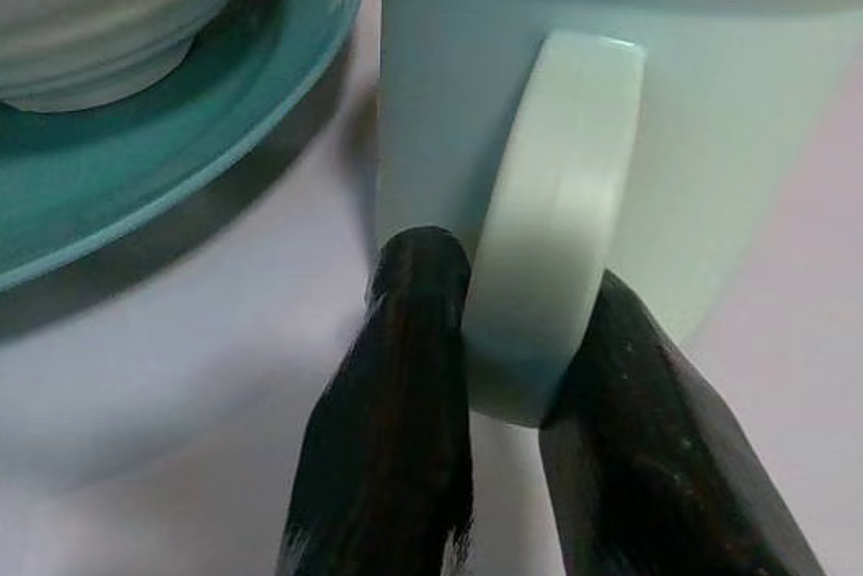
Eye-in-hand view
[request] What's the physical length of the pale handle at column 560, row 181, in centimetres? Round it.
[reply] About 5 centimetres.
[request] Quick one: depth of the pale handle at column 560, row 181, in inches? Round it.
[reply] About 3 inches.
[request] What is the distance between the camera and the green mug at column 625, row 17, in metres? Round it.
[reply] About 0.08 metres.
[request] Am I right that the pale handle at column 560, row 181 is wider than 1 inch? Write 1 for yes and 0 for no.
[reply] 0
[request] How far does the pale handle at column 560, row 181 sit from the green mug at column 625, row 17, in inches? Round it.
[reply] About 1 inch.
